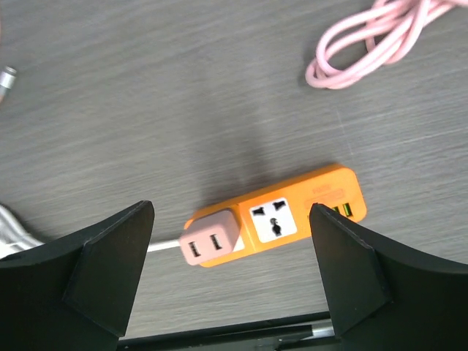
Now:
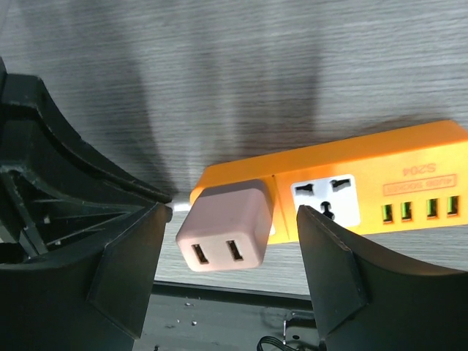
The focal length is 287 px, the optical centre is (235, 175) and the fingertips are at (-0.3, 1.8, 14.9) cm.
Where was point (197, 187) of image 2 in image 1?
[189, 219]
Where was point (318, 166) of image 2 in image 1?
[264, 194]
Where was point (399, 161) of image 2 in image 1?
[309, 185]
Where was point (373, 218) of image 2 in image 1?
[303, 226]
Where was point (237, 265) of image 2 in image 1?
[219, 253]
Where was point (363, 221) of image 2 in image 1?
[298, 229]
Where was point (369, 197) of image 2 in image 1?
[298, 211]
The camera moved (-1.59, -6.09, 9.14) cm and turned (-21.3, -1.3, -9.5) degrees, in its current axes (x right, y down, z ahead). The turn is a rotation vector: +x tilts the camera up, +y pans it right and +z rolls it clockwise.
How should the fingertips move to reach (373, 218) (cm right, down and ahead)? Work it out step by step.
Same point in image 1: (303, 226)
Lens distortion: small
With the camera's turn undone = (303, 226) rotated by (21.3, 1.3, 9.5) degrees = (309, 130)
Disparity in y = 130 - 218 = -88 px
Pixels from centre = 130 - 175 = -45 px
Depth = (focal length * move down - pixels from centre * move ahead) / disparity = (287 * (-6.09) - (-45) * 9.14) / (-88) = (-1747.83 - (-411.3)) / (-88) = -1336.53 / (-88) = 15.2 cm
Right of the camera = (x - centre x) * depth / focal length = (373 - 235) * 15.2 / 287 = 7.3 cm
Down from the camera = (y - centre y) * depth / focal length = (218 - 175) * 15.2 / 287 = 2.3 cm
From the fingertips = (right, down, depth) - fingertips = (7.3, 2.3, 15.2) - (-0.3, 1.8, 14.9) = (7.6, 0.5, 0.3) cm
Would closing now pinch that exact spot? no
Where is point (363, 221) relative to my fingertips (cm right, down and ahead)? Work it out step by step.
Same point in image 1: (298, 229)
Lens distortion: small
With the camera's turn undone = (298, 229) rotated by (21.3, 1.3, 9.5) degrees = (304, 132)
Disparity in y = 132 - 221 = -89 px
Pixels from centre = 132 - 175 = -43 px
Depth = (focal length * move down - pixels from centre * move ahead) / disparity = (287 * (-6.09) - (-43) * 9.14) / (-89) = (-1747.83 - (-393.02)) / (-89) = -1354.81 / (-89) = 15.2 cm
Right of the camera = (x - centre x) * depth / focal length = (363 - 235) * 15.2 / 287 = 6.8 cm
Down from the camera = (y - centre y) * depth / focal length = (221 - 175) * 15.2 / 287 = 2.4 cm
From the fingertips = (right, down, depth) - fingertips = (6.8, 2.4, 15.2) - (-0.3, 1.8, 14.9) = (7.1, 0.6, 0.3) cm
Would closing now pinch that exact spot? no
